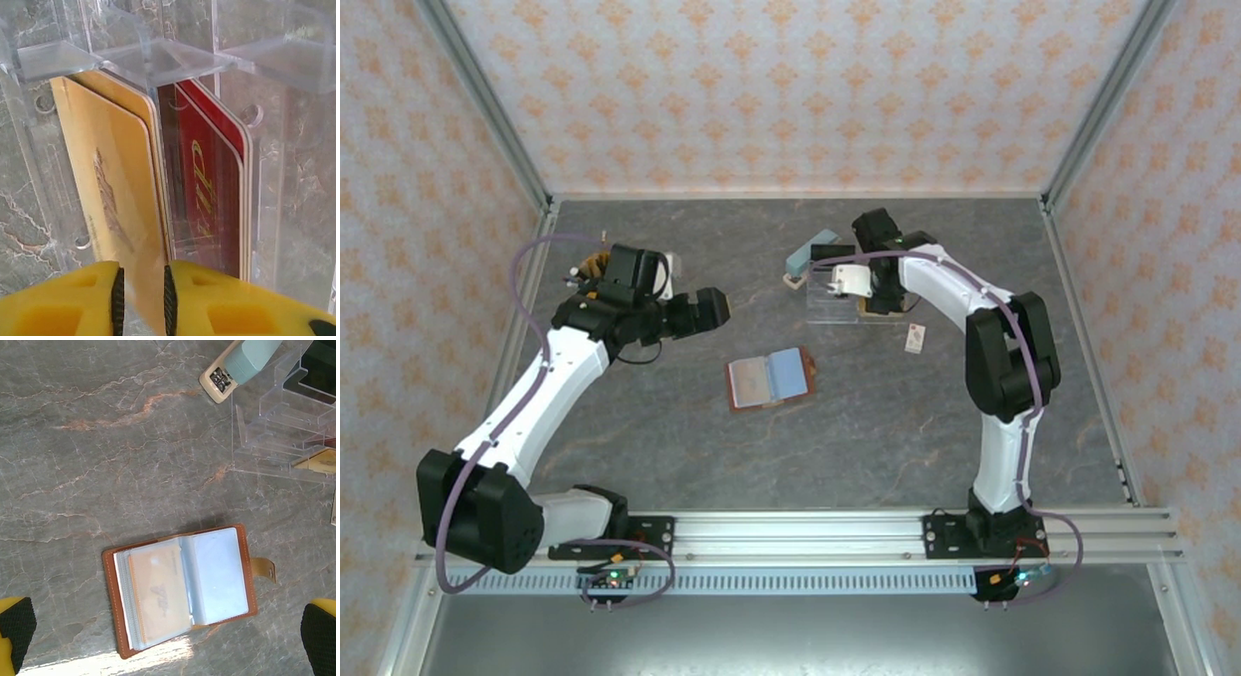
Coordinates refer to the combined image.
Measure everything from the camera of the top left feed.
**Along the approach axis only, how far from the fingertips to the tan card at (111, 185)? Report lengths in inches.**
1.0 inches.

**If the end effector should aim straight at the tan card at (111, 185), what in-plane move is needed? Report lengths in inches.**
Left: 0.4 inches, then up: 0.4 inches.

